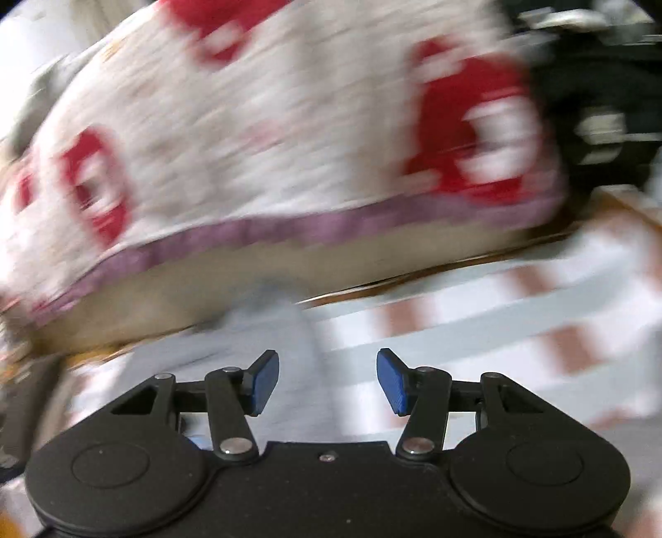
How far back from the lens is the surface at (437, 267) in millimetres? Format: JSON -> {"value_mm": 455}
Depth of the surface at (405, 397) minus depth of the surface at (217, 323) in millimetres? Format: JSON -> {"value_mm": -453}
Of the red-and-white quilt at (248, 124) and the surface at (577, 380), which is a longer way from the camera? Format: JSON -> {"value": "red-and-white quilt at (248, 124)"}
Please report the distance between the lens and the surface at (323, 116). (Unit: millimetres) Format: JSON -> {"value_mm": 305}
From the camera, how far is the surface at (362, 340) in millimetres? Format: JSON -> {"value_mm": 404}
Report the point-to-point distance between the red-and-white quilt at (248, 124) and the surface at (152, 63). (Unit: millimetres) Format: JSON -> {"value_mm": 175}
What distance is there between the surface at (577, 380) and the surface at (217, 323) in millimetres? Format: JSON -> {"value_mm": 567}
